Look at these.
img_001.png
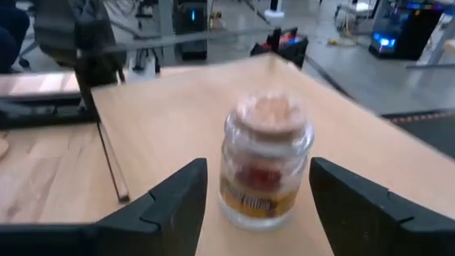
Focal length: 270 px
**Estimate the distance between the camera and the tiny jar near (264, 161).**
9.8cm

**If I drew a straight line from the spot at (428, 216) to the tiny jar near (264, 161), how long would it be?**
5.1cm

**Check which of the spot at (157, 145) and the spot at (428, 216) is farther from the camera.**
The spot at (157, 145)

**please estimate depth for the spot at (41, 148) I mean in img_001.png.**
37.7cm

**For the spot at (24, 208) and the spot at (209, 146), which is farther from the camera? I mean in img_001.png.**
The spot at (24, 208)

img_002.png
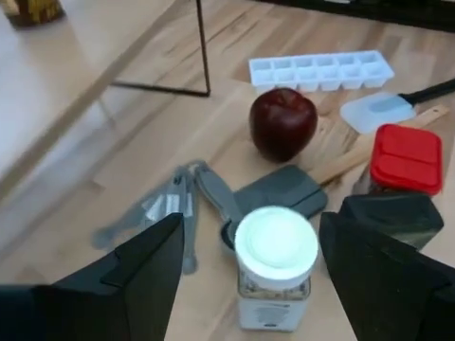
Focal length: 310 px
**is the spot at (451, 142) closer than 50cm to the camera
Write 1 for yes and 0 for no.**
1

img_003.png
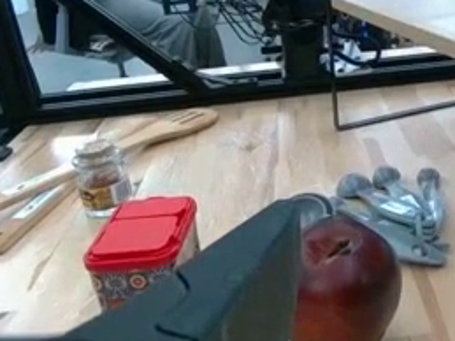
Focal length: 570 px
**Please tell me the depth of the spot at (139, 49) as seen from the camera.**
75.0cm

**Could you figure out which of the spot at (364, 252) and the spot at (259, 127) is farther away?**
The spot at (259, 127)

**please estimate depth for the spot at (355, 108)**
67.5cm

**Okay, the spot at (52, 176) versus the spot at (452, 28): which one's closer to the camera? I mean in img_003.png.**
The spot at (452, 28)

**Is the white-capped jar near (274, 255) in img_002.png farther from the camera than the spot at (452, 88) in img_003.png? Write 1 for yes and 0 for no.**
0

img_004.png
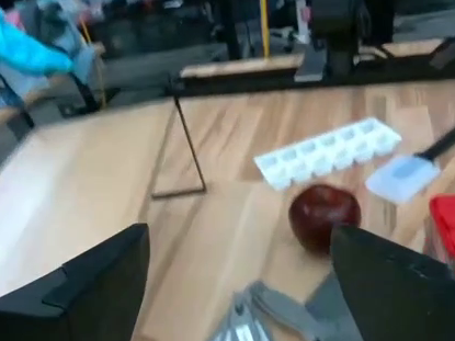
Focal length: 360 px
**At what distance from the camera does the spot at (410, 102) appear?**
62.5cm

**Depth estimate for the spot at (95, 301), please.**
6.6cm

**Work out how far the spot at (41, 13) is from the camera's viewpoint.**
139.9cm

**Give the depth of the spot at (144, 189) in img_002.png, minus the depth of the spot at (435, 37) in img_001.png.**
-245.3cm

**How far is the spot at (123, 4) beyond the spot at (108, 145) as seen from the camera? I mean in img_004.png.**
205.4cm

